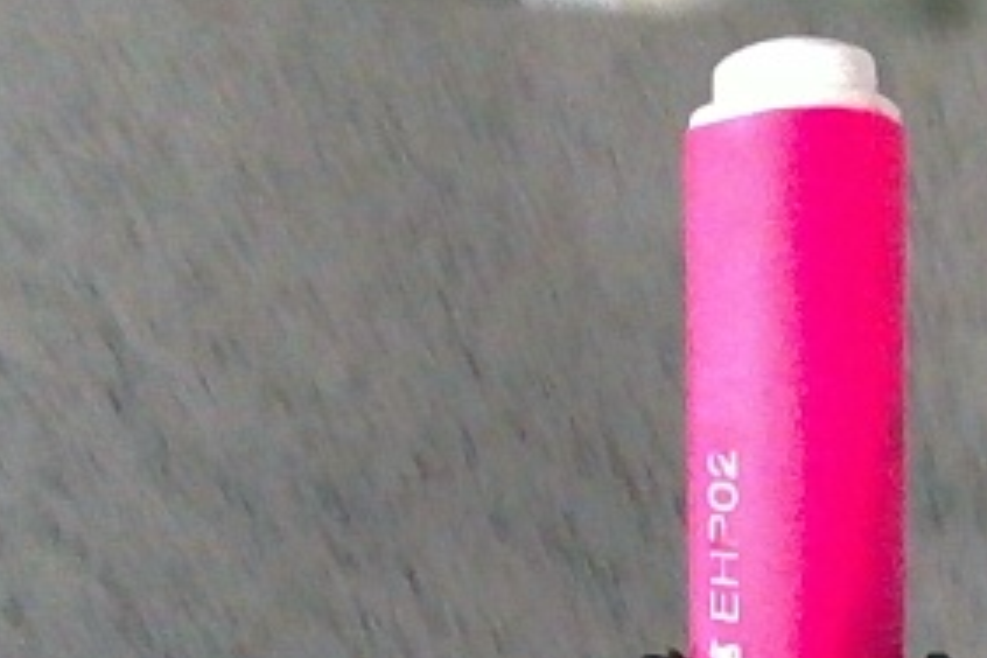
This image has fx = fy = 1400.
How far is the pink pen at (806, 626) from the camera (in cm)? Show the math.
Physical span ≈ 1.4 cm
Opposite edges: (691, 626), (901, 626)
Span in the image = 901 - 691 = 210 px
Depth = focal length · physical span / span in the image = 1400 · 1.4 / 210 = 9.3 cm
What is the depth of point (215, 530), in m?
0.251
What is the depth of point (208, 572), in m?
0.247
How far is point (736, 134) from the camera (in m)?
0.094
